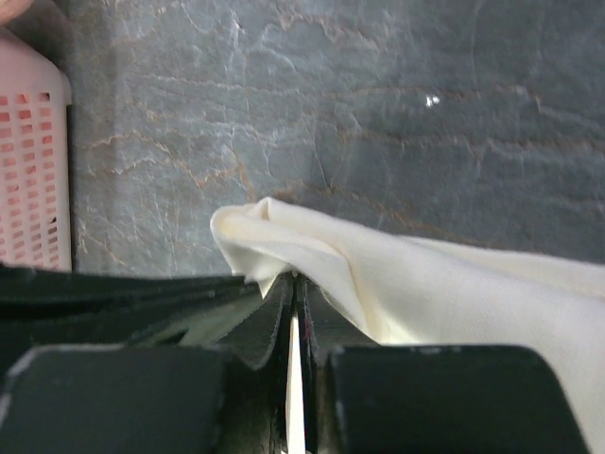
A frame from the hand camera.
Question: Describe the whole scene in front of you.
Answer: A cream-white cloth lies across a dark grey, marble-like surface with brownish veins, and the dark gripper is at one of its folds. On the left edge, part of a pink plastic basket or container with slotted holes is visible.

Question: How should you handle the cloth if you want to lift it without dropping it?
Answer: Pinch a fold firmly, then lift slowly.

Question: What's the depth to the point at [336, 145]? A rough figure will do. Tell me briefly.
Answer: Roughly 6 in from the viewpoint.

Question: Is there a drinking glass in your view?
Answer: No, none is visible.

